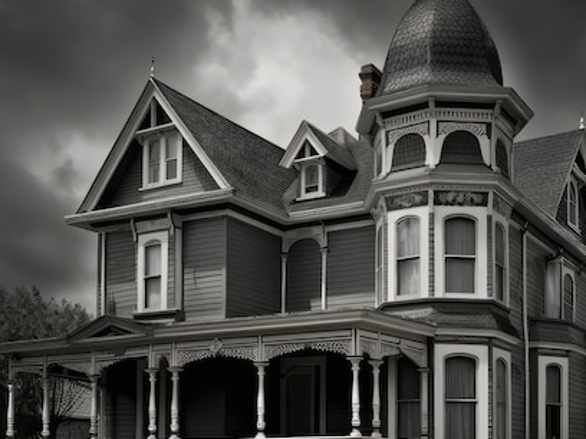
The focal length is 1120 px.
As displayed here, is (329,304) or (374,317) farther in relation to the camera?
(329,304)

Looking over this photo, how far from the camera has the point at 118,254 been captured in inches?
1257

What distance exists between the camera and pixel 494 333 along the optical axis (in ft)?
86.9

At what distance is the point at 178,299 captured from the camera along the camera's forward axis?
29610 millimetres

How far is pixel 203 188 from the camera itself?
30029mm

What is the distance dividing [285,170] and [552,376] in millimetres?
9880

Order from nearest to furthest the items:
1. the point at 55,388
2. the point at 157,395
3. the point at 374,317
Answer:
the point at 374,317 → the point at 157,395 → the point at 55,388

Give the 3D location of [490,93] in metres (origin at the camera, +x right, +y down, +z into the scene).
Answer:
(4.85, -3.09, 27.28)

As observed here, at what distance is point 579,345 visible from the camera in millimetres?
30644

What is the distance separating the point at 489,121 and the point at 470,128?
1.67ft

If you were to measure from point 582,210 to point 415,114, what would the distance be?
1097 centimetres

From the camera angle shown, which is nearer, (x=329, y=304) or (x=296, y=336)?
(x=296, y=336)

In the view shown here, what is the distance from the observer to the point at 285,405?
29.3 metres

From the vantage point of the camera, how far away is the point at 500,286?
1096 inches

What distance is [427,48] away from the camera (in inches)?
1114

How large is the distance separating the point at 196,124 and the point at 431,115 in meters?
6.97

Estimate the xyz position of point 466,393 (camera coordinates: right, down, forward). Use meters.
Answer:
(4.08, 4.12, 26.28)

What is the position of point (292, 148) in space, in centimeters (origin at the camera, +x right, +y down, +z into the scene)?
(-2, -203, 3190)

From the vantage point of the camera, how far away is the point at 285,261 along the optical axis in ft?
102

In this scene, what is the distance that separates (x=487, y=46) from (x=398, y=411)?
31.5 ft

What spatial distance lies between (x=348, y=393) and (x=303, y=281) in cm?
382

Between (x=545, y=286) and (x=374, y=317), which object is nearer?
(x=374, y=317)

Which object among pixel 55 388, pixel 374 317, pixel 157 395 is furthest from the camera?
pixel 55 388
